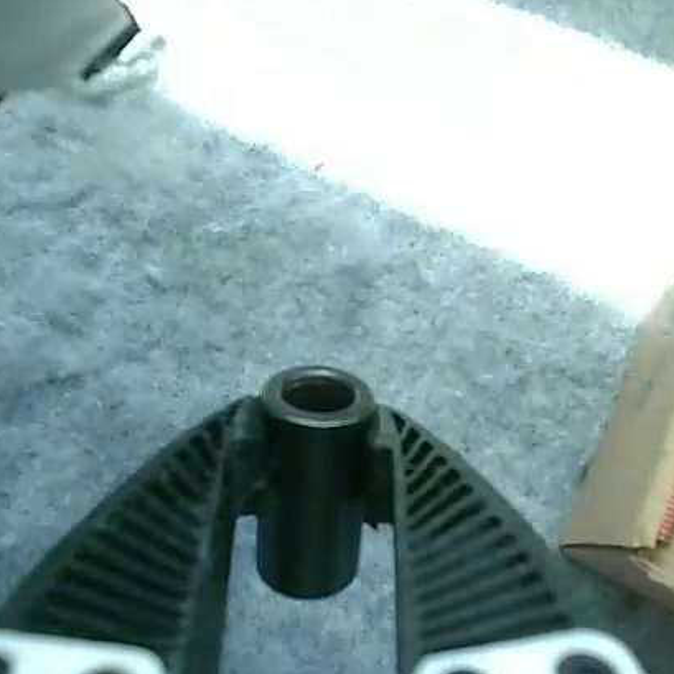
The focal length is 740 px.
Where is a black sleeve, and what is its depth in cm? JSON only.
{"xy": [310, 458], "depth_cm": 10.6}
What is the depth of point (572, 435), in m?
0.20
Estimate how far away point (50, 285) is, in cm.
20.5
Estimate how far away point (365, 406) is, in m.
0.11
